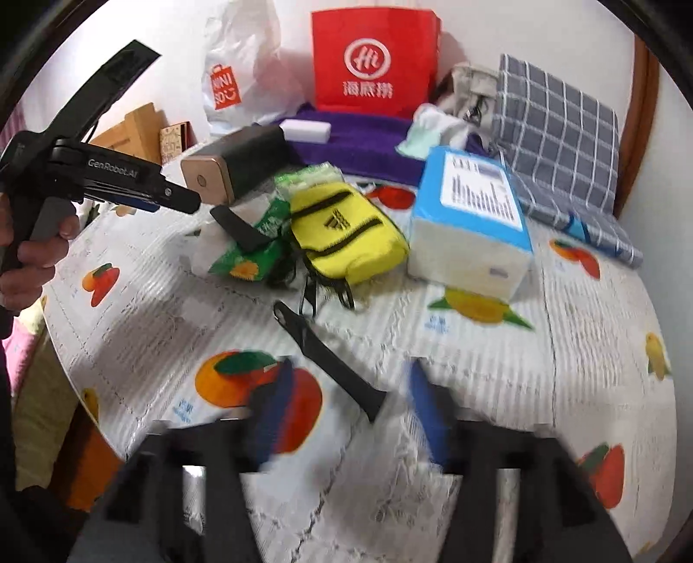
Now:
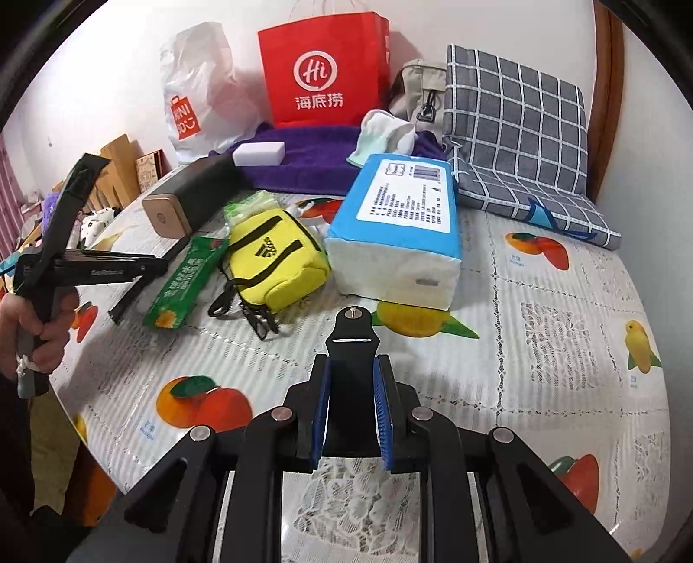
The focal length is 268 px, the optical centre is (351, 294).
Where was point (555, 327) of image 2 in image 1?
[592, 329]
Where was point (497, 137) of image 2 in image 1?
[539, 148]
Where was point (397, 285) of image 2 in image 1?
[470, 272]
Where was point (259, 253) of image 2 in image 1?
[328, 225]
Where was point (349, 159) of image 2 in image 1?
[398, 149]
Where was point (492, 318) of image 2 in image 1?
[543, 314]
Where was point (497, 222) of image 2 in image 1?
[540, 228]
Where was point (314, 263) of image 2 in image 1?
[398, 241]
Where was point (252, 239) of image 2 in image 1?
[318, 209]
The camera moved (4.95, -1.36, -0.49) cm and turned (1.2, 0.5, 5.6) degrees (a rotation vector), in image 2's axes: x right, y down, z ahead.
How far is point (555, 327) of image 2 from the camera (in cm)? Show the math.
In image 1: (592, 329)
Lens distortion: too large to triangulate
Depth by eye ≈ 17.2 cm
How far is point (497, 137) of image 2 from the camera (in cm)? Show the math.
In image 1: (539, 148)
Lens distortion: too large to triangulate
Depth by eye ≈ 31.0 cm
